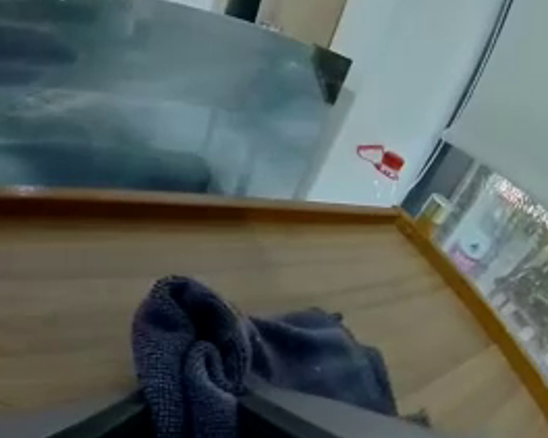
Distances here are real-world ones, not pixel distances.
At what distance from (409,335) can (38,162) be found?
37.4 cm

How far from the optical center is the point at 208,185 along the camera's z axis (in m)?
0.396

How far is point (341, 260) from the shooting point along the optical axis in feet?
0.793

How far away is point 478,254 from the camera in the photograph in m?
0.867

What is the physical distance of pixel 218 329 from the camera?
0.094 meters

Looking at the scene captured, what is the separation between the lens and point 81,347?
113 millimetres

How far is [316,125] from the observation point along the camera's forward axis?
1.370 ft

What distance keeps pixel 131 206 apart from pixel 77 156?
0.571 ft

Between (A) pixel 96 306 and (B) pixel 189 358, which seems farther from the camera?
(A) pixel 96 306

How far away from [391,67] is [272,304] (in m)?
0.393

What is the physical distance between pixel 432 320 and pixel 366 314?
6.6 centimetres

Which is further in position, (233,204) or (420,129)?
(420,129)

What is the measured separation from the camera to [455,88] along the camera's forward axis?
0.514 m

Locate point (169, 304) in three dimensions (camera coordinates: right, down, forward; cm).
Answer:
(-3.1, 2.6, 8.9)

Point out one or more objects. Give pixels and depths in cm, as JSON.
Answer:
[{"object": "tank", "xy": [86, 94], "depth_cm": 25.8}, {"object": "cloth", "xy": [204, 380], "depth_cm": 8.2}]

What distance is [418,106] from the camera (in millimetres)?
499

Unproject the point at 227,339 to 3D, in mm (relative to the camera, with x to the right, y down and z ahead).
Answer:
(-14, 38, 94)
